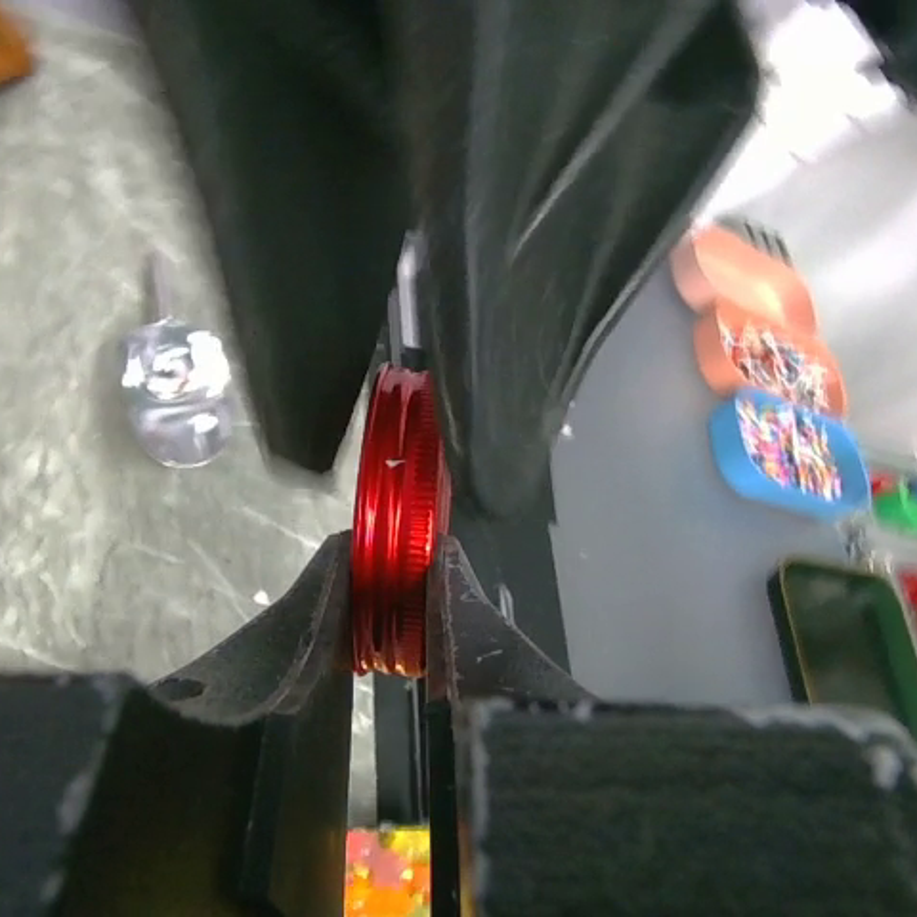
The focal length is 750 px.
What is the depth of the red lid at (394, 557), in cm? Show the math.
True size: about 5.5 cm
Opposite edges: (382, 672), (416, 370)
Size in pixels = sqrt((416 - 382)^2 + (672 - 370)^2) = 304 px
Depth = focal length * true size / size in pixels = 750 * 5.5 / 304 = 13.6 cm
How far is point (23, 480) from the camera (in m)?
0.41
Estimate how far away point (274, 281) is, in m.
0.12
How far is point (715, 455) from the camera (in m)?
0.71
